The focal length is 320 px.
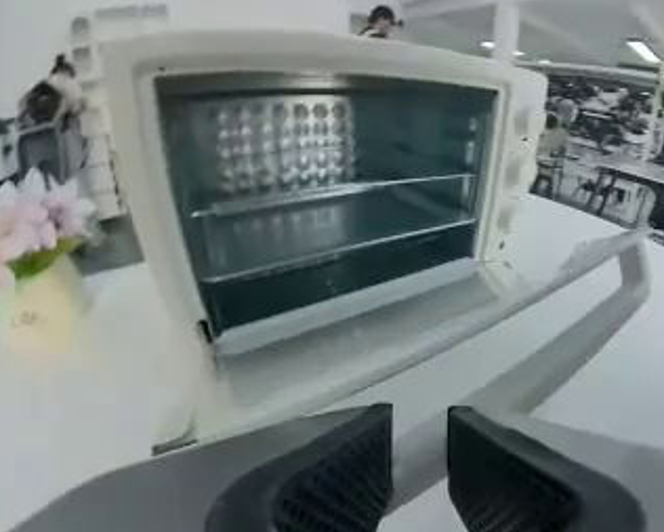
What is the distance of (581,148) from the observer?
2.780 meters

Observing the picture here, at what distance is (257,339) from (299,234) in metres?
0.104

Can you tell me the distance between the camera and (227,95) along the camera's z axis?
216mm

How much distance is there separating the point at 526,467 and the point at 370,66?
0.871ft

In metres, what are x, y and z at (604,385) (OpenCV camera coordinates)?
(0.253, 0.123, 0.223)

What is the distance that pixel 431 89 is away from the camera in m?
0.261

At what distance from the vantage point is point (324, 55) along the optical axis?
0.209m

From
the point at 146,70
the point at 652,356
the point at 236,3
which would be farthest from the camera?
the point at 236,3

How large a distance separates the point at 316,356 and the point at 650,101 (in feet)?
13.211

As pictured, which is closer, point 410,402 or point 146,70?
point 146,70

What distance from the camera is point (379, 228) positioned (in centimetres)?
32.3

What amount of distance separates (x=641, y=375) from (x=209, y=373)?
1.401ft

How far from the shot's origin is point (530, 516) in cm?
5.7

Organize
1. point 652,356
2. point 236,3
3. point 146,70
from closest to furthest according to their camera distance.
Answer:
point 146,70 < point 652,356 < point 236,3

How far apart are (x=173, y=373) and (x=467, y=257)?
35.9cm

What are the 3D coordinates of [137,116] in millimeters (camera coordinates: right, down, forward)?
(-127, -91, 186)

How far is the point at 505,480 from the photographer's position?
0.223 feet

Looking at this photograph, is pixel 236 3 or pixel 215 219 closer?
pixel 215 219

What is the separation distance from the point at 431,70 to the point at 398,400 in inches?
11.46

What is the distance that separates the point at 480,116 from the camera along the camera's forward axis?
1.016 feet

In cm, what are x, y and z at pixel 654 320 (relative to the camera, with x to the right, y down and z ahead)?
(41.3, 8.0, 27.6)

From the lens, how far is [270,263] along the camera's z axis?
0.293 meters

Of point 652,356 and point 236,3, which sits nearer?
point 652,356
